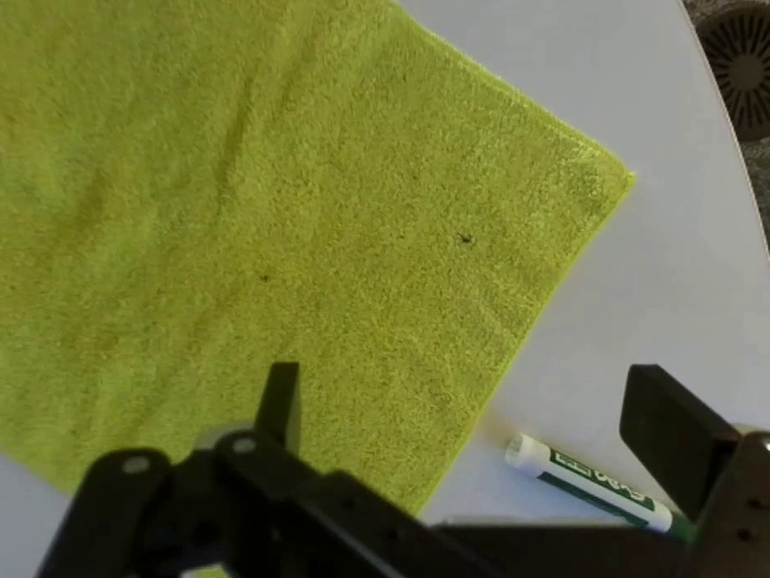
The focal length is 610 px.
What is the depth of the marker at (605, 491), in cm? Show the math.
Actual size ≈ 9.5 cm
Opposite edges: (507, 445), (673, 523)
Apparent size = √((673 − 507)² + (523 − 445)²) = 183 px
Depth = focal length × actual size ÷ apparent size = 610 × 9.5 ÷ 183 = 31.7 cm
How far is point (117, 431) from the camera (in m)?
0.327
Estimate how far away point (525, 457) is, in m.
0.314
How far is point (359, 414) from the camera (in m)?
0.323
